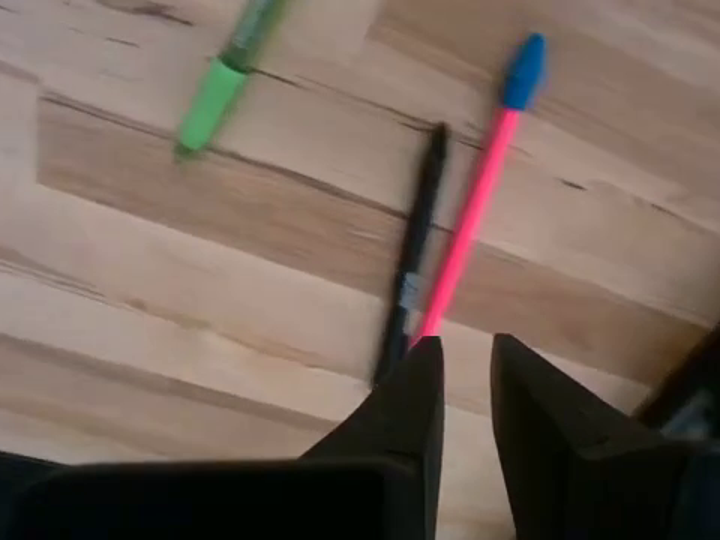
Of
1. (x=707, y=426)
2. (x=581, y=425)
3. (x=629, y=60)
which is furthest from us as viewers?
(x=707, y=426)

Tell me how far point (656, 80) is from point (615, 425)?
15.8 centimetres

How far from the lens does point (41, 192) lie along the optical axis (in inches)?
8.43

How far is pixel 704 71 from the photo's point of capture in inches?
6.40

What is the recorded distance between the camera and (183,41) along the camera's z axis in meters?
0.177

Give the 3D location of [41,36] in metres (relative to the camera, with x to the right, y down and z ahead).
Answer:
(-0.110, -0.081, 0.181)

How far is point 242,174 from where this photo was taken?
20.1 cm

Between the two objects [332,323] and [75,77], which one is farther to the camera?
[332,323]

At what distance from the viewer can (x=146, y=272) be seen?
232mm

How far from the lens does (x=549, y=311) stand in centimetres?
22.5

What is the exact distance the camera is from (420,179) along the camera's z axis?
0.194 m

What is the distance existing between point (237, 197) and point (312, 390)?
4.51 inches

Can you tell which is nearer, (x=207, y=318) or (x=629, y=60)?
(x=629, y=60)

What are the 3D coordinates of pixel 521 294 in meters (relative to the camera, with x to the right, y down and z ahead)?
(0.076, 0.012, 0.221)

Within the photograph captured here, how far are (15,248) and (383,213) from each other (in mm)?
163

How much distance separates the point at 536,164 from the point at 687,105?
2.36 inches

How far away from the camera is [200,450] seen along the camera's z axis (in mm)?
299

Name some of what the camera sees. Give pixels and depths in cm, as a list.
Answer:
- green marker (221, 83): 17.7 cm
- pink pen (476, 203): 19.3 cm
- black pen (416, 246): 20.8 cm
